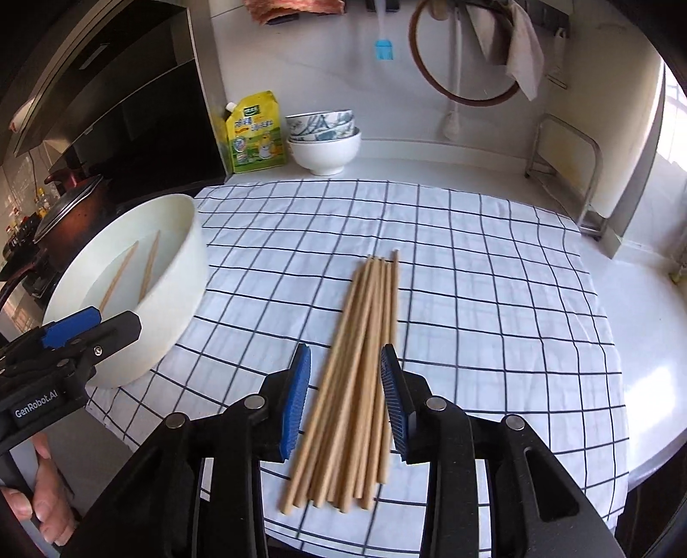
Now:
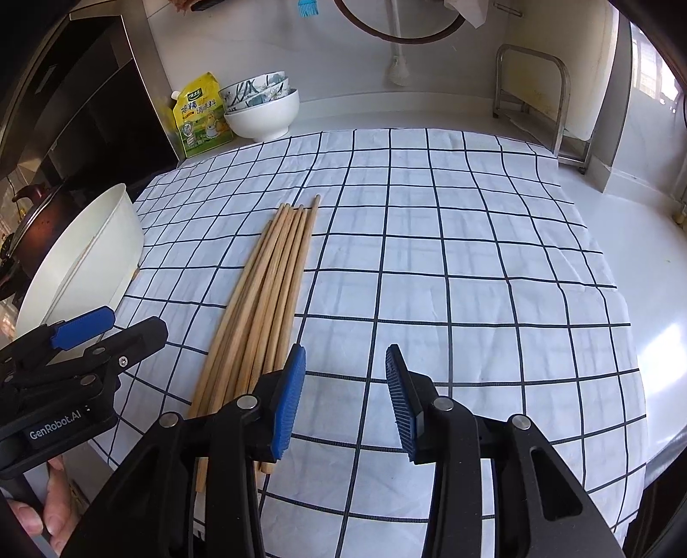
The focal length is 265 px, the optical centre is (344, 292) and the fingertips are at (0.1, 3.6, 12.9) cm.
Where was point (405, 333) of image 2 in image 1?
[476, 377]
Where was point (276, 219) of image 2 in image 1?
[367, 270]
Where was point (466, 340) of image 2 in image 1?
[515, 382]
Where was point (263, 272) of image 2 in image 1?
[366, 320]
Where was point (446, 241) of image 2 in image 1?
[500, 305]
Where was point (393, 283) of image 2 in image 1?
[466, 338]
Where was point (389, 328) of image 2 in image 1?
[465, 373]
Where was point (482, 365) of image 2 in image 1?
[525, 400]
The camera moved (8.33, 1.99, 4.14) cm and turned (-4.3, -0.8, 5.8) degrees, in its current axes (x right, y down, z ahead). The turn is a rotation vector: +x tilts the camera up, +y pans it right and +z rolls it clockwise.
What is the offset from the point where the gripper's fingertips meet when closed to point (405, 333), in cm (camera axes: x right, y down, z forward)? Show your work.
Same point in image 1: (476, 377)
Lens distortion: too large to triangulate
Depth by eye ≈ 15.6 cm
Right of the camera = (x − centre x) × depth ÷ focal length = (405 − 344) × 15.6 ÷ 265 = 3.6 cm
Down from the camera = (y − centre y) × depth ÷ focal length = (333 − 292) × 15.6 ÷ 265 = 2.4 cm
Offset = (right, down, depth) − fingertips = (3.6, 2.4, 15.6) − (0.1, 3.6, 12.9) = (3.5, -1.2, 2.7) cm
Between the fingers? no
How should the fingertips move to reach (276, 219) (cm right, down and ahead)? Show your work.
Same point in image 1: (367, 270)
Lens distortion: small
Without the rotation = (367, 270) rotated by (4.3, 0.8, -5.8) degrees = (368, 247)
Disparity in x = 368 − 276 = 92 px
Pixels from centre = 368 − 344 = 24 px
Depth = (focal length × move right − pixels from centre × move ahead) ÷ disparity = (265 × 8.33 − 24 × 4.14) ÷ 92 = (2207.45 − 99.36) ÷ 92 = 2108.09 ÷ 92 = 22.9 cm
Right of the camera ≈ -6.2 cm
Down from the camera ≈ -6.6 cm
Offset = (right, down, depth) − fingertips = (-6.2, -6.6, 22.9) − (0.1, 3.6, 12.9) = (-6.3, -10.2, 10.0) cm
Between the fingers? no
